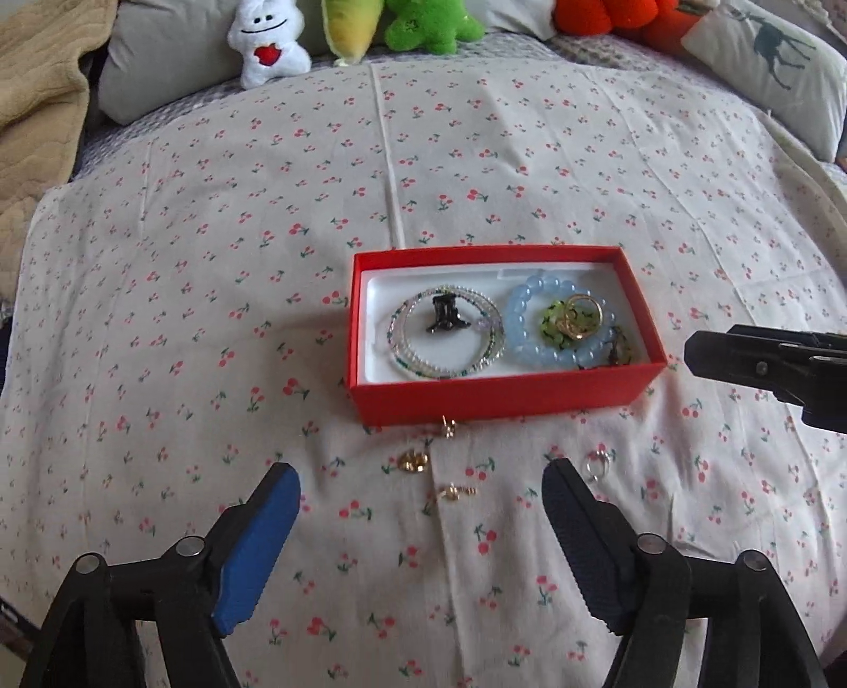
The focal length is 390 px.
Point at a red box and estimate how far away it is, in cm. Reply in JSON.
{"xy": [413, 402], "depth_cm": 20.9}
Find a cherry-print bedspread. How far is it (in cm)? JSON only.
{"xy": [180, 347], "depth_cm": 27.0}
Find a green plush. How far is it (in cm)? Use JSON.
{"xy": [430, 25], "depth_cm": 44.6}
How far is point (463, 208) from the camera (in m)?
0.317
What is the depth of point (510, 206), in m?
0.315
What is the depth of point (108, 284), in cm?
32.4
